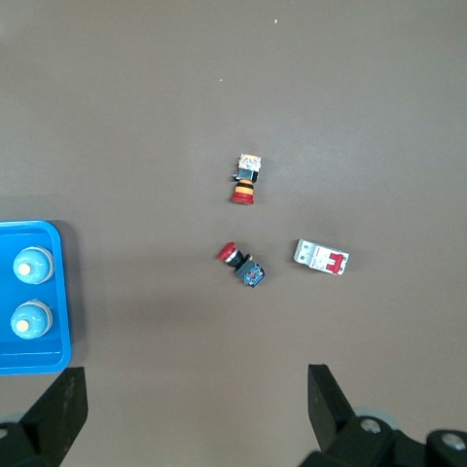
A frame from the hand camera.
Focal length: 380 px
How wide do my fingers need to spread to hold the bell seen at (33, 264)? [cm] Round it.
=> 6
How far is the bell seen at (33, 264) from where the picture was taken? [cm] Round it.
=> 61
